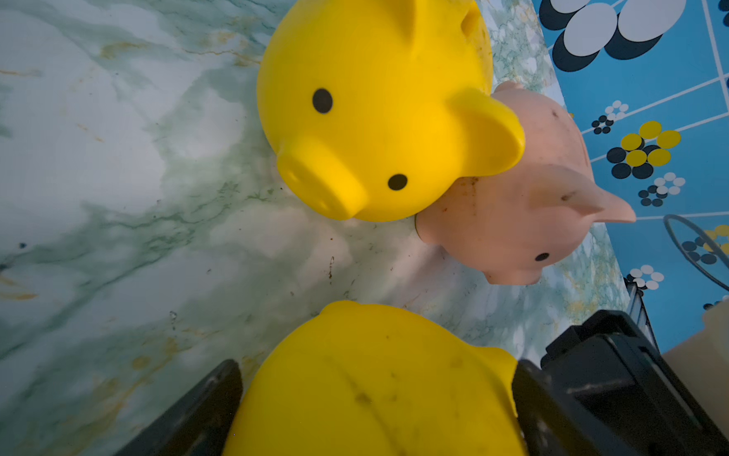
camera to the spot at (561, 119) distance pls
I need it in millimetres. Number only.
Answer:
143
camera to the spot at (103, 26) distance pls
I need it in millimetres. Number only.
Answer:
112
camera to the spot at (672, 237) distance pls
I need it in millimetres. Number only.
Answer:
485
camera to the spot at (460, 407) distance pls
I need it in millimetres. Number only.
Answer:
82
